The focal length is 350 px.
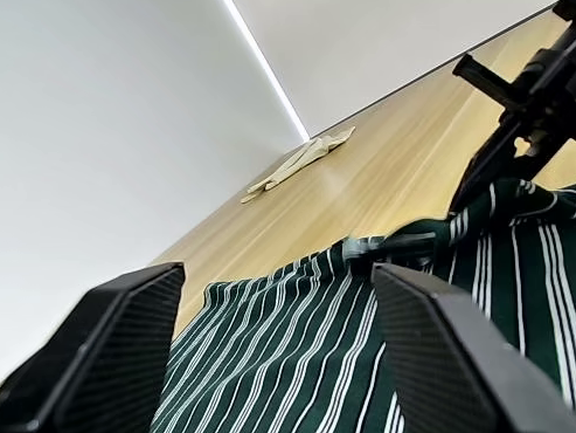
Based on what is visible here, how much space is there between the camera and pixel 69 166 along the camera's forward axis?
2.340 feet

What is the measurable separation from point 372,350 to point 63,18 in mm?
919

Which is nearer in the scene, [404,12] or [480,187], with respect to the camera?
[480,187]

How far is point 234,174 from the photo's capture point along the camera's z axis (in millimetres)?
1037

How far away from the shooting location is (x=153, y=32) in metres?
0.924

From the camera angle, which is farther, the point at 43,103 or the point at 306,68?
the point at 306,68

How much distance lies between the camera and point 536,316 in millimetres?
187

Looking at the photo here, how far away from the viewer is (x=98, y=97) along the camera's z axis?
0.784m

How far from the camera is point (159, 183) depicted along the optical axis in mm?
856

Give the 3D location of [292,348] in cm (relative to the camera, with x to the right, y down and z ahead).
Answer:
(0.4, 10.4, 27.6)

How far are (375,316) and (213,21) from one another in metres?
1.095

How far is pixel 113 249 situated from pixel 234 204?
1.093 feet

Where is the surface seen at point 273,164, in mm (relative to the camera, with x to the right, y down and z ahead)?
(-46, -167, 1146)

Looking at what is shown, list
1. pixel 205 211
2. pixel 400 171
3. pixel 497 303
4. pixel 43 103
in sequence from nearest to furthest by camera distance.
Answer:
pixel 497 303, pixel 400 171, pixel 43 103, pixel 205 211

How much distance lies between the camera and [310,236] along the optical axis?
1.576 ft

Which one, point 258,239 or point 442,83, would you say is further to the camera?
point 442,83

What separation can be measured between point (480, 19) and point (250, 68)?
0.646 m

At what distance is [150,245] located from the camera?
0.811 metres

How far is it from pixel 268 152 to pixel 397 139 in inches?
22.35

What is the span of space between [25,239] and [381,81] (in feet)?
3.324

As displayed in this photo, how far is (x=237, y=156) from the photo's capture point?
3.477 feet

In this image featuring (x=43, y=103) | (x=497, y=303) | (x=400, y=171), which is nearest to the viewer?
(x=497, y=303)

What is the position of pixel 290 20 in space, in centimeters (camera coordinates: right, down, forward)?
(0.5, -60.0, 111.7)
